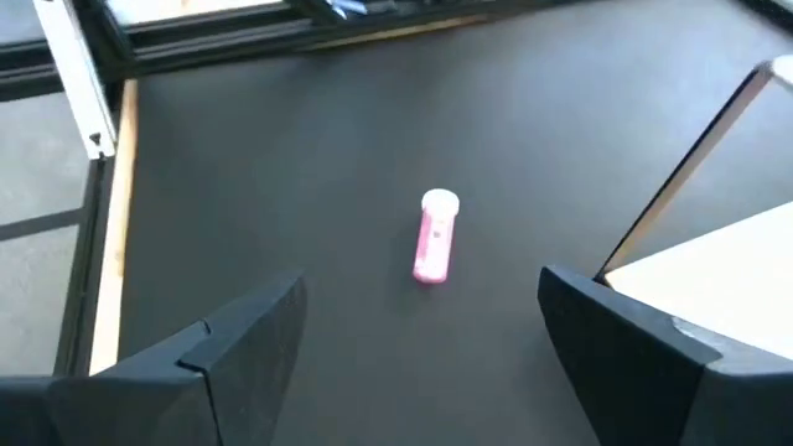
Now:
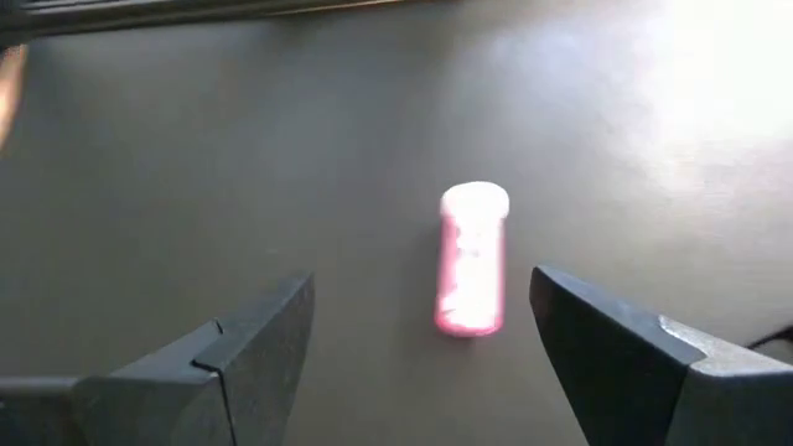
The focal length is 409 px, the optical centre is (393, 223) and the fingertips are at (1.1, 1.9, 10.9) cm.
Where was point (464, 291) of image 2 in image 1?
[429, 256]
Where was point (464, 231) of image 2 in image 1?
[433, 219]
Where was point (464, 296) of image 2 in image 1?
[429, 259]
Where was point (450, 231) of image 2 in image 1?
[426, 219]
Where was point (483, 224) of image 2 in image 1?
[444, 217]
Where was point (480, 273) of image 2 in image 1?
[439, 246]
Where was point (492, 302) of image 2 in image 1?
[445, 264]
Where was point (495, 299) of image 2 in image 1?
[447, 262]
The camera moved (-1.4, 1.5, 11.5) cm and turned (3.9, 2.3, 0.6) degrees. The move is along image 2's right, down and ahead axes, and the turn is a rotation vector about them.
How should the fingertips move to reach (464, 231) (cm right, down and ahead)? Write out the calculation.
In image 1: (433, 219)
Lens distortion: small
With the camera's turn undone = (433, 219) rotated by (-3.9, -2.3, -0.6) degrees = (417, 247)
Shift in x = 417 - 464 = -47 px
Pixels from centre = 417 - 393 = 24 px
Depth = (focal length * move right - pixels from centre * move ahead) / shift = (409 * (-1.4) - 24 * 11.5) / (-47) = (-572.6 - 276) / (-47) = -848.6 / (-47) = 18.1 cm
Right of the camera = (x - centre x) * depth / focal length = (464 - 393) * 18.1 / 409 = 3.1 cm
Down from the camera = (y - centre y) * depth / focal length = (231 - 223) * 18.1 / 409 = 0.4 cm
Offset = (right, down, depth) - fingertips = (3.1, 0.4, 18.1) - (1.1, 1.9, 10.9) = (2.0, -1.5, 7.2) cm
Between the fingers? no
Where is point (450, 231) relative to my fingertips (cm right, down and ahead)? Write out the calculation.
In image 1: (426, 219)
Lens distortion: small
With the camera's turn undone = (426, 219) rotated by (-3.9, -2.3, -0.6) degrees = (410, 247)
Shift in x = 410 - 450 = -40 px
Pixels from centre = 410 - 393 = 17 px
Depth = (focal length * move right - pixels from centre * move ahead) / shift = (409 * (-1.4) - 17 * 11.5) / (-40) = (-572.6 - 195.5) / (-40) = -768.1 / (-40) = 19.2 cm
Right of the camera = (x - centre x) * depth / focal length = (450 - 393) * 19.2 / 409 = 2.7 cm
Down from the camera = (y - centre y) * depth / focal length = (231 - 223) * 19.2 / 409 = 0.4 cm
Offset = (right, down, depth) - fingertips = (2.7, 0.4, 19.2) - (1.1, 1.9, 10.9) = (1.6, -1.5, 8.3) cm
Between the fingers? no
